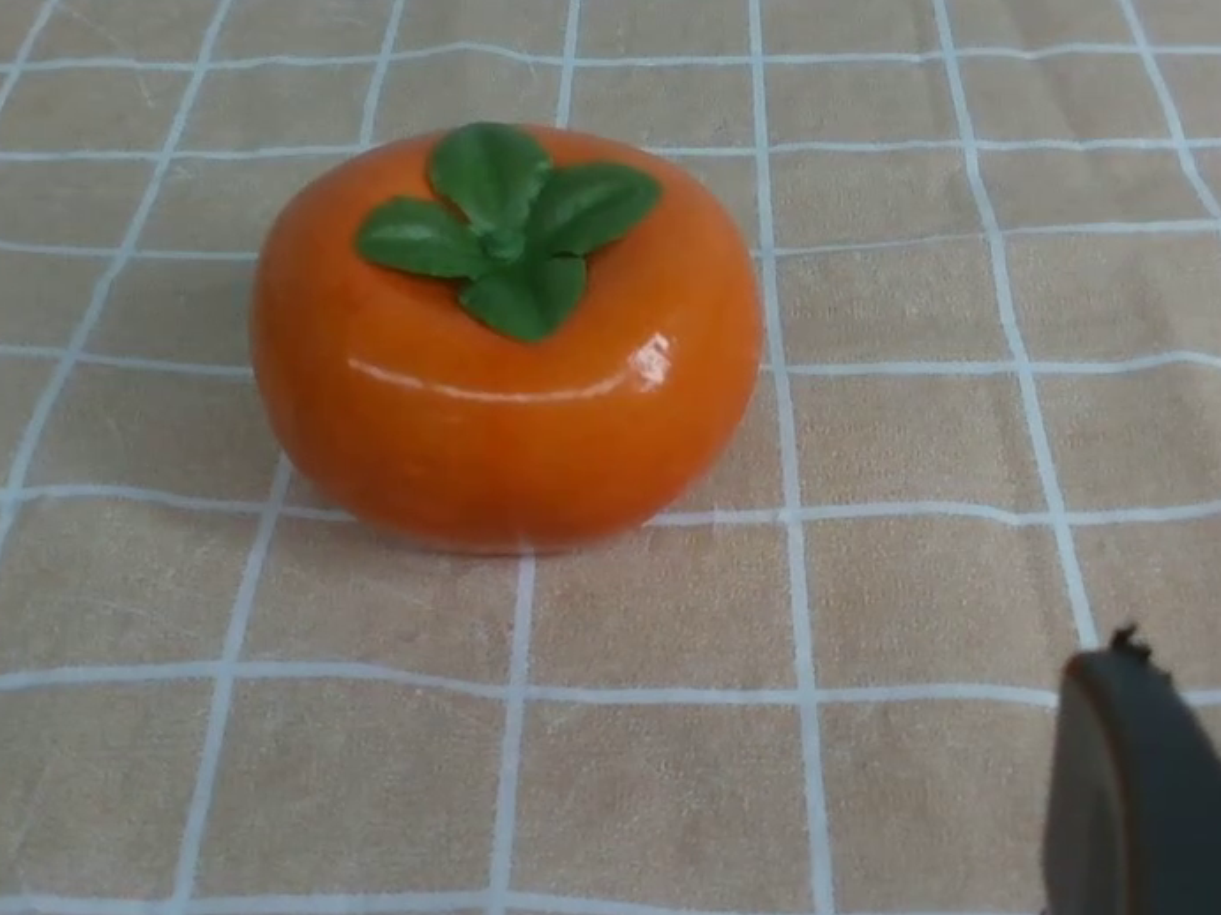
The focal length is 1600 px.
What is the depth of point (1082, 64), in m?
0.402
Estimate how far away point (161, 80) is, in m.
0.420
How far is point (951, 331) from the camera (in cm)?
33.1
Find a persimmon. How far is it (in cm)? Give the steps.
Pixel: (508, 302)
Edge pixels: (250, 338), (762, 338)
Size in the image = 762 − 250 = 512 px
Physical size ≈ 8.8 cm
Depth = focal length × physical size ÷ size in the image = 1600 × 8.8 ÷ 512 = 27.5 cm
